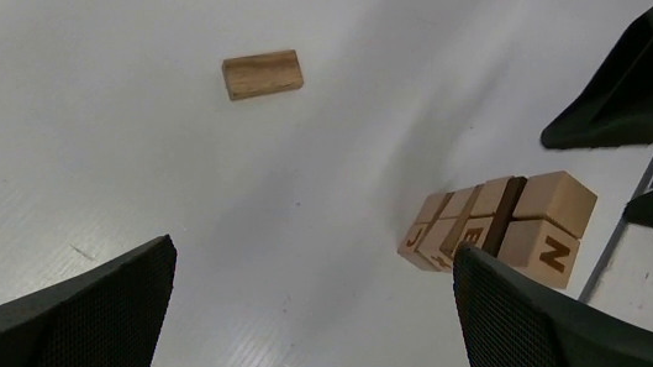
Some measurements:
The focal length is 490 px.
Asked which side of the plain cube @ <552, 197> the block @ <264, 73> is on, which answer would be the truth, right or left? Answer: Left
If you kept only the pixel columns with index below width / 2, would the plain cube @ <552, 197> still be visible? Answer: No
